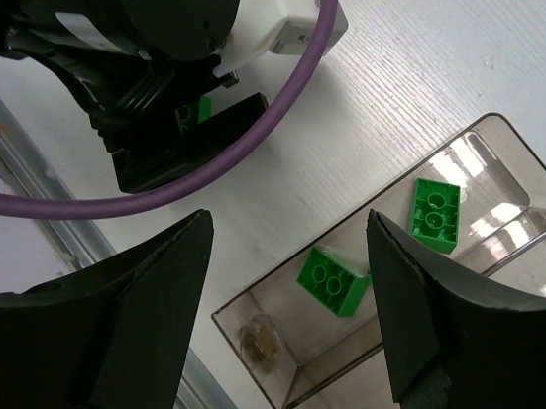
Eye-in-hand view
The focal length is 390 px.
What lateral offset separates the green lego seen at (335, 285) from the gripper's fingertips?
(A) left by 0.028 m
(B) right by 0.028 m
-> (B)
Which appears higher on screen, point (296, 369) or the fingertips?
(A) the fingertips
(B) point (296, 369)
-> (A)
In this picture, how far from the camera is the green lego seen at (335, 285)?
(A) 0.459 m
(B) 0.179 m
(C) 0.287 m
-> (C)
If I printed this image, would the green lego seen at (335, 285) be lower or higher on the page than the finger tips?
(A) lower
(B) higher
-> (A)
